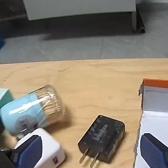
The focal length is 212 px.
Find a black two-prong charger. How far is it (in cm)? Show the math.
Pixel: (101, 142)
Edges: (85, 133), (116, 150)
Size in pixels = sqrt((116 - 85)^2 + (150 - 133)^2) = 35 px
True size: about 3.8 cm
Distance = focal length * true size / size in pixels = 212 * 3.8 / 35 = 23.0 cm
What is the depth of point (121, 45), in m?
1.159
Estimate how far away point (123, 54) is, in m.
1.084
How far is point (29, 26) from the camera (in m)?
1.512
